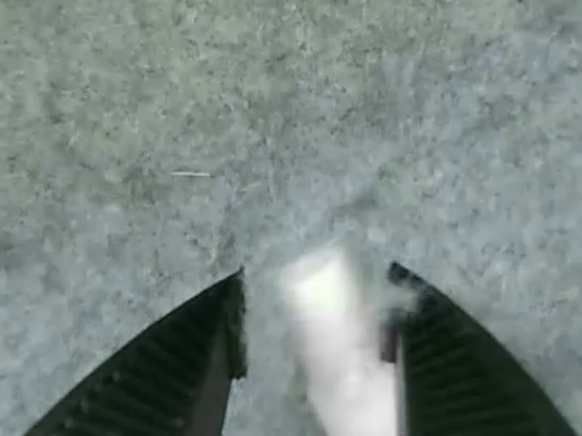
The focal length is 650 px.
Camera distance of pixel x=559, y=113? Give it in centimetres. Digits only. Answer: 13
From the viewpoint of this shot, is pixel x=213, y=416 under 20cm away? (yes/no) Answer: Yes.
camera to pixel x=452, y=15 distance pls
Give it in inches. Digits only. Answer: 5
